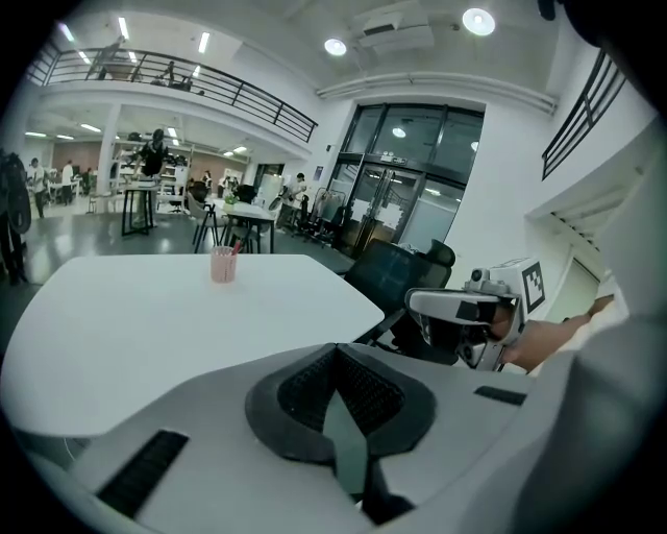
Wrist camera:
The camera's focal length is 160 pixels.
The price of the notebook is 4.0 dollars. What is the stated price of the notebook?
4.0 dollars
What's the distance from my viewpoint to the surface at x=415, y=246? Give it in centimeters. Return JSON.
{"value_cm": 317}
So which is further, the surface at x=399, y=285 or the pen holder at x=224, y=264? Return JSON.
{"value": "surface at x=399, y=285"}
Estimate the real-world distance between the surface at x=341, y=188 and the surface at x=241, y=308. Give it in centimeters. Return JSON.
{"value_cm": 449}
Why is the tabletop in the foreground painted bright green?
The tabletop is not green; it is white.
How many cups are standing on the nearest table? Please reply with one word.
One
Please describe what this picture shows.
A wide-angle view from a gripper shows a white table with a small cup on it in a spacious indoor workspace with a railed upper level, while a person's arm holds another device on the right.
